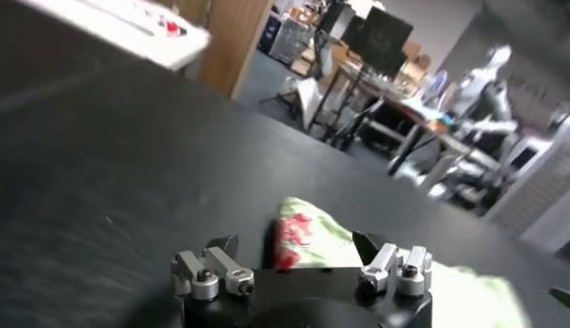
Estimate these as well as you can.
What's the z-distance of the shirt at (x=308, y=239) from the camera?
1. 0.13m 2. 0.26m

2

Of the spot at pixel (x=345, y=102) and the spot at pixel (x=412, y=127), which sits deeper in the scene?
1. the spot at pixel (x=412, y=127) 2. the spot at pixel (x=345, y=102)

1

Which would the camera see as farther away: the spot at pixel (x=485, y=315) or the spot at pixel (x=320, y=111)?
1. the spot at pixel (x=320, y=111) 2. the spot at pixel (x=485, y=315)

1

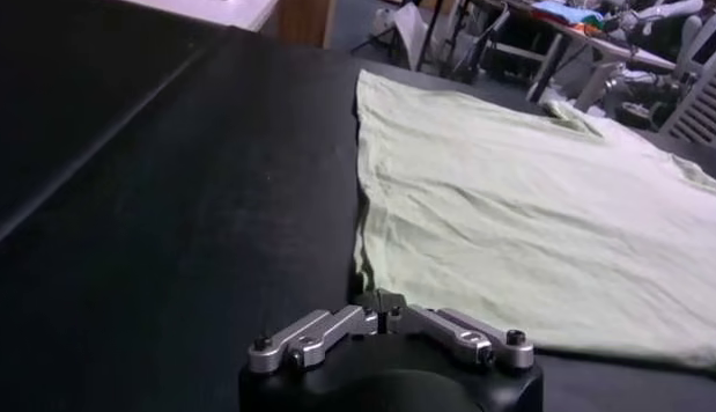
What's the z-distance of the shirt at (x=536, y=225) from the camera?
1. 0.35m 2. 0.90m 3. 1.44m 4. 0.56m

1

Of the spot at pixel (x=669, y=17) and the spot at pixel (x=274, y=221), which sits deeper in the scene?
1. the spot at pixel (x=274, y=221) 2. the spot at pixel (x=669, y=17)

2

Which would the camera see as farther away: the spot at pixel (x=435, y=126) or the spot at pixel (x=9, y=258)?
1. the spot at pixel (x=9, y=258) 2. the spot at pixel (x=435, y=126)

2

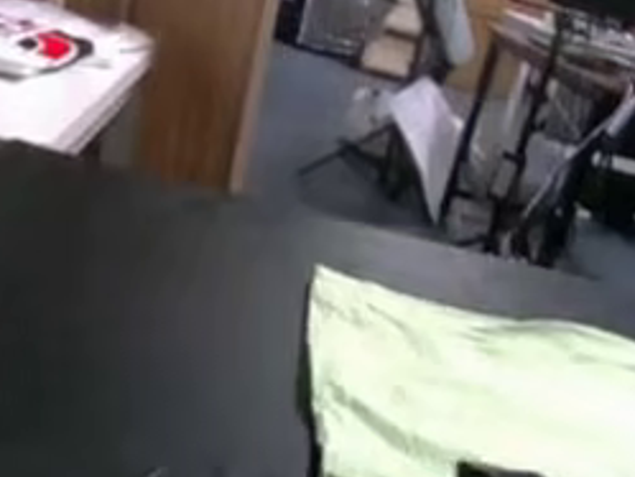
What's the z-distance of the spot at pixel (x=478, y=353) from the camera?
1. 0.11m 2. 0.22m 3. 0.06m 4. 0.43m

4

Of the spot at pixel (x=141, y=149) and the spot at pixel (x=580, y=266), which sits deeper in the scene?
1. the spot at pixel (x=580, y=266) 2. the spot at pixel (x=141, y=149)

1

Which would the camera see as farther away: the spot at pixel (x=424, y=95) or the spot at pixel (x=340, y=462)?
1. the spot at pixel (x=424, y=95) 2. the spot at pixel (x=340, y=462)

1

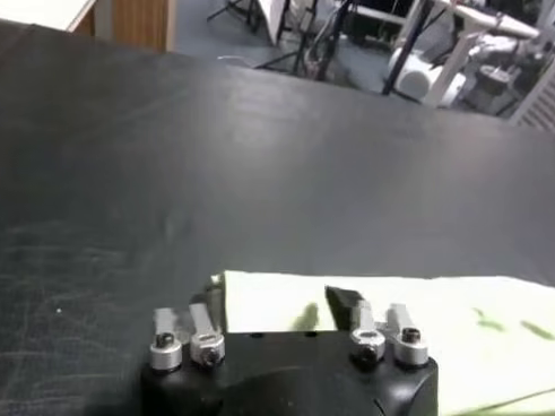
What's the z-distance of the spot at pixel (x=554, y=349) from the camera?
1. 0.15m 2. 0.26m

2

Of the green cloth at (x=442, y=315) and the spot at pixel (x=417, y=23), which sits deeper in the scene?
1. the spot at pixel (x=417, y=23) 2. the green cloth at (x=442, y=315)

1

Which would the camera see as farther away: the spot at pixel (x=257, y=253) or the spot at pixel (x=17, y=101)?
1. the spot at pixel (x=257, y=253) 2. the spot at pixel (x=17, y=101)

2

